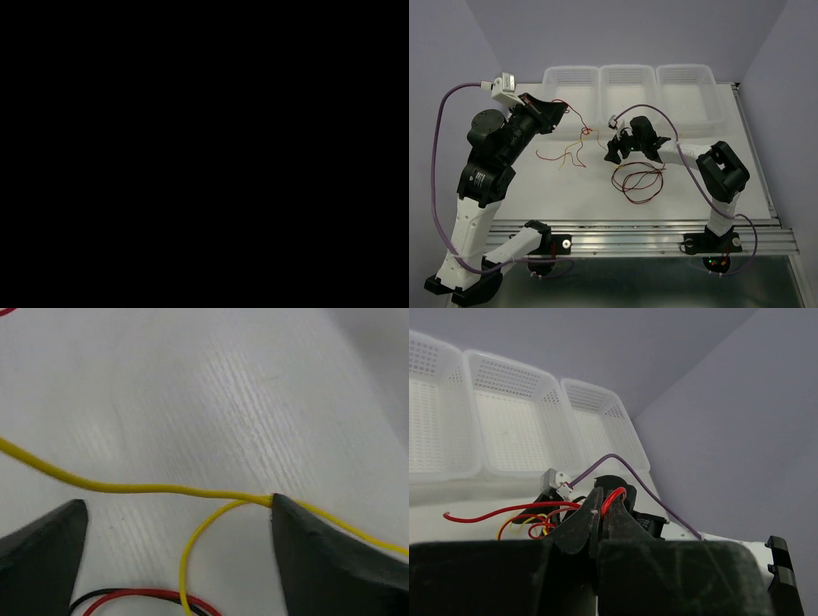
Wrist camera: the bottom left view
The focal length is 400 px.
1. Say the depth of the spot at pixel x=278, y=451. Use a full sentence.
From where the picture was taken, the spot at pixel x=278, y=451 is about 21.7 centimeters away.
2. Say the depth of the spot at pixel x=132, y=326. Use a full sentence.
From where the picture was taken, the spot at pixel x=132, y=326 is about 24.8 centimeters away.
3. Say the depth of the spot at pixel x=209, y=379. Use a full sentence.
From where the picture was taken, the spot at pixel x=209, y=379 is about 23.2 centimeters away.
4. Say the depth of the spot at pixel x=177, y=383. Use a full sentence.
From where the picture was taken, the spot at pixel x=177, y=383 is about 23.5 centimeters away.
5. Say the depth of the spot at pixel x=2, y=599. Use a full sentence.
From where the picture was taken, the spot at pixel x=2, y=599 is about 8.4 centimeters away.
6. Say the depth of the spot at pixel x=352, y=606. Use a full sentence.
From where the picture was taken, the spot at pixel x=352, y=606 is about 7.8 centimeters away.
